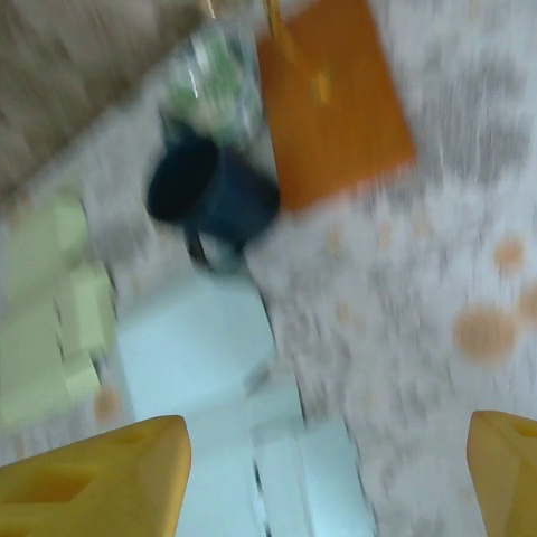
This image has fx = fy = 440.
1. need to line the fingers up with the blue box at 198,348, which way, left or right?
left
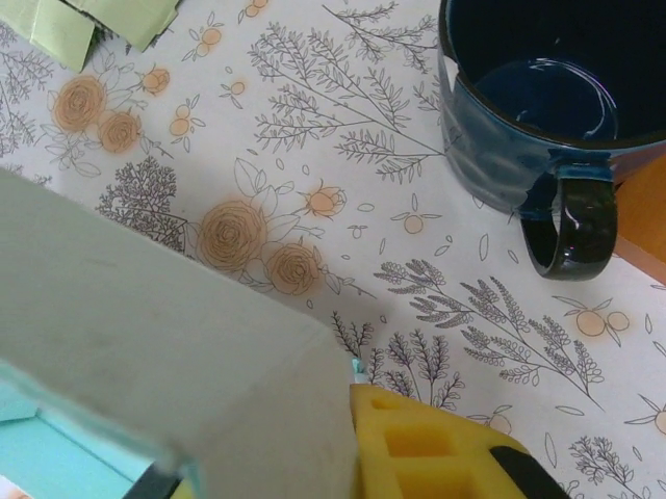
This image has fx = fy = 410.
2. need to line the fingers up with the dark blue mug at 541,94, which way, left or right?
right
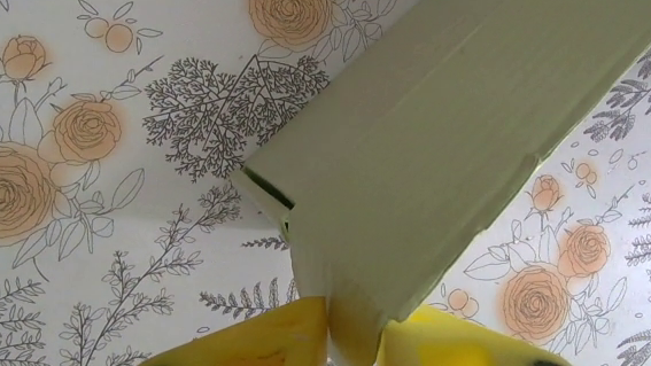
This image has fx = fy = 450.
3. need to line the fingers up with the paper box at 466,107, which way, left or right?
right
